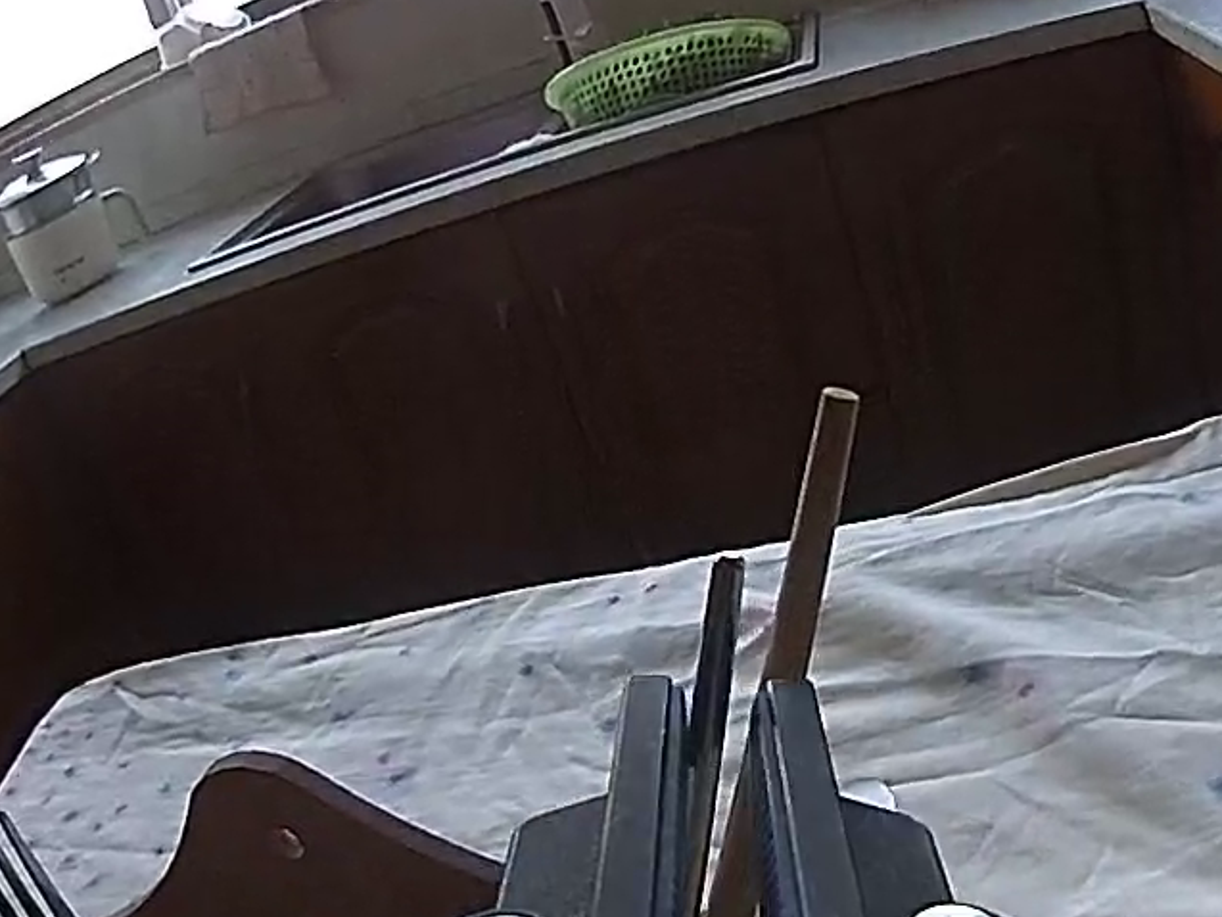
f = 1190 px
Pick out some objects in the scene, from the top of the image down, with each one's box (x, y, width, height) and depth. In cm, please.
green plastic basket: [543, 19, 251, 111], 127.4 cm
white pot: [8, 188, 138, 117], 156.7 cm

